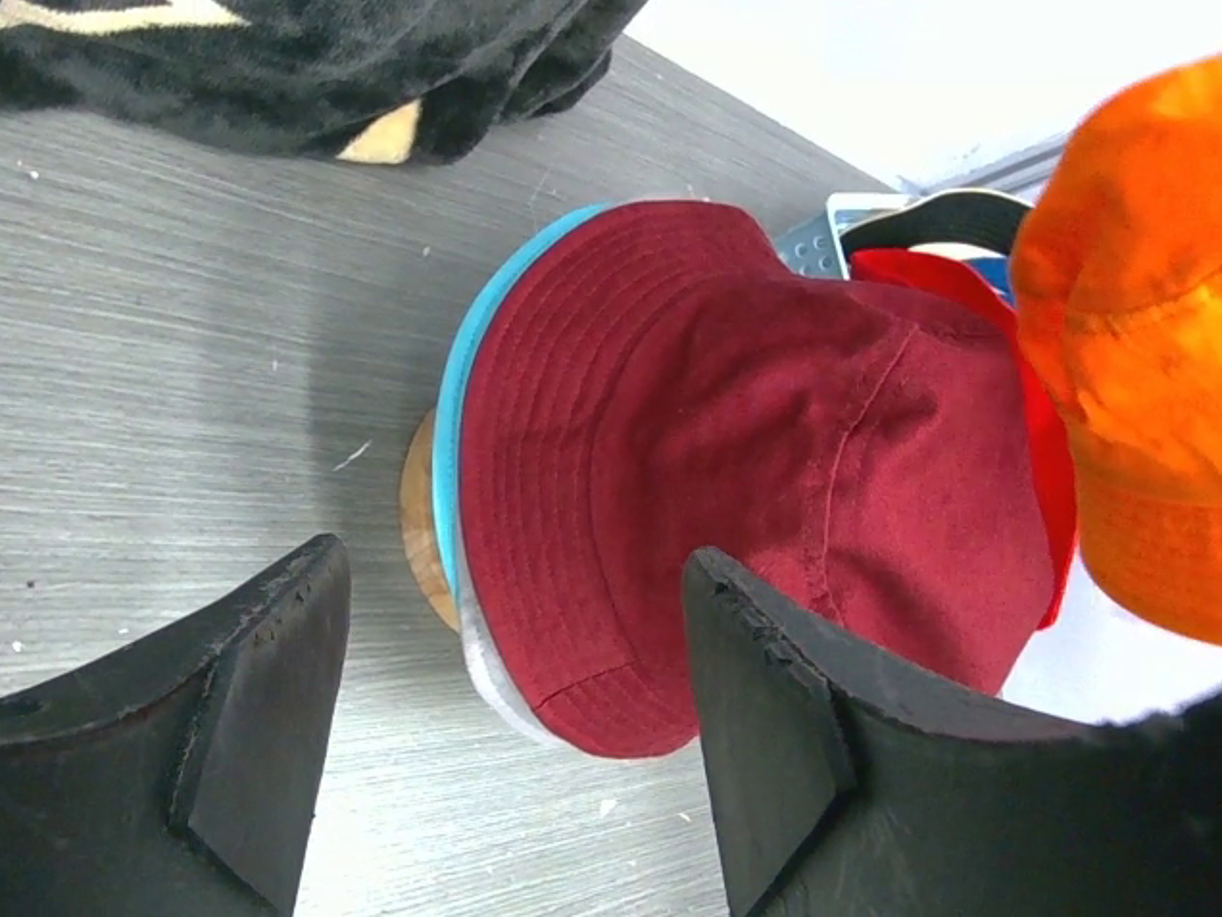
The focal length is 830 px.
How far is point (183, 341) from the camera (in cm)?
36.0
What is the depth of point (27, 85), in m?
0.318
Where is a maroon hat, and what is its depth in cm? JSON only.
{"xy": [759, 412], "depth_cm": 24.6}
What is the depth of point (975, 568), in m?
0.254
